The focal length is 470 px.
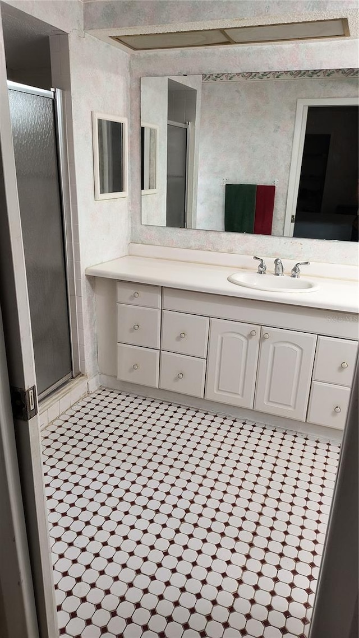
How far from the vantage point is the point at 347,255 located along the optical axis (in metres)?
2.74

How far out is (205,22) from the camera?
2.18 meters

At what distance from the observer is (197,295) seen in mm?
2670

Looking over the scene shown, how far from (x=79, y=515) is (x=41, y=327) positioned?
41.7 inches

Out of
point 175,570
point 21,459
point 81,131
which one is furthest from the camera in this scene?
point 81,131

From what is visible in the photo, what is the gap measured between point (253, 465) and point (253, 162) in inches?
68.7

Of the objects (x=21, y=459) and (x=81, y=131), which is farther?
(x=81, y=131)

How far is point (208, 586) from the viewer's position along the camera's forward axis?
1.74 meters

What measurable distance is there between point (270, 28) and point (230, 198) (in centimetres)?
93

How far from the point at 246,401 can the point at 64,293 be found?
1265mm

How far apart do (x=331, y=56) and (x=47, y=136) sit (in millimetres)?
1578

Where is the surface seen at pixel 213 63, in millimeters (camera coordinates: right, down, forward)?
(204, -1511, 2768)

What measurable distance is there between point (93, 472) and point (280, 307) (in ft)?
4.19

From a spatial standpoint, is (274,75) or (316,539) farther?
(274,75)

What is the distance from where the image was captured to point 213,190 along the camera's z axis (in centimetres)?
295

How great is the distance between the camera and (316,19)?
206 cm

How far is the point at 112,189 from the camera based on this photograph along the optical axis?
2.98 m

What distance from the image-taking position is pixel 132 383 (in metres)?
3.08

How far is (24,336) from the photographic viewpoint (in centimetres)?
101

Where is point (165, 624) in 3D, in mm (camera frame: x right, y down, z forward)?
(-49, 1043, 1599)

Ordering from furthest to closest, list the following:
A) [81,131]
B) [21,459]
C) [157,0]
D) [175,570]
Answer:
[81,131] > [157,0] > [175,570] > [21,459]

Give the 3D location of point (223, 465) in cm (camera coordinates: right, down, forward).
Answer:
(23, 76, 242)

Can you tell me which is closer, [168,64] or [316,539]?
[316,539]
